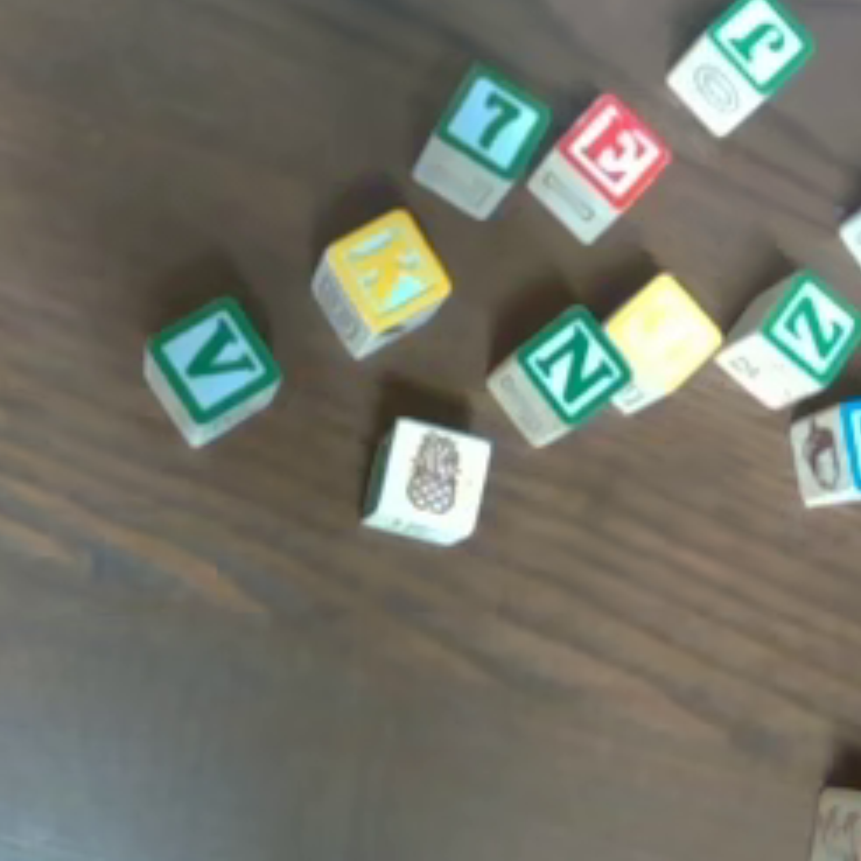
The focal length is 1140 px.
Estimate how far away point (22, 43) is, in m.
0.366
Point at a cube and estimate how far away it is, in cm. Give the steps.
Position in the image: (208, 362)
Edge pixels: (163, 402), (259, 338)
Size in the image = sqrt((259 - 163)^2 + (402 - 338)^2) = 115 px
Real size ≈ 3.4 cm
Distance from the camera = focal length * real size / size in the image = 1140 * 3.4 / 115 = 33.7 cm
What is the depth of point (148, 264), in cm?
36.6
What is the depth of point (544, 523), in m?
0.380
